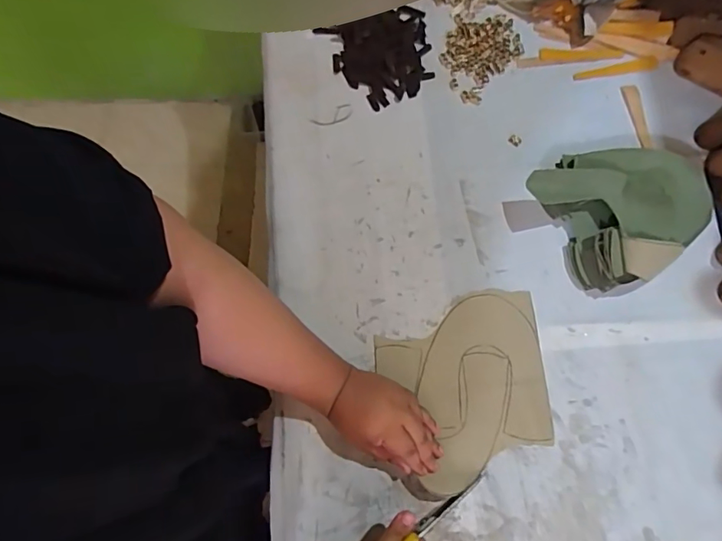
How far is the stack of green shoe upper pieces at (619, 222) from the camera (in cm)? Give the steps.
Edge pixels: (564, 258), (709, 189)
Physical size ≈ 20.1 cm
Apparent size = sqrt((709 - 564)^2 + (258 - 189)^2) = 161 px
Focal length ≈ 490 px
Depth = focal length * physical size / apparent size = 490 * 20.1 / 161 = 61.2 cm
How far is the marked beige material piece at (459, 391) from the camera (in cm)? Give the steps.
Edge pixels: (527, 293), (419, 498)
Physical size ≈ 27.7 cm
Apparent size = sqrt((527 - 419)^2 + (498 - 293)^2) = 232 px
Depth = focal length * physical size / apparent size = 490 * 27.7 / 232 = 58.5 cm
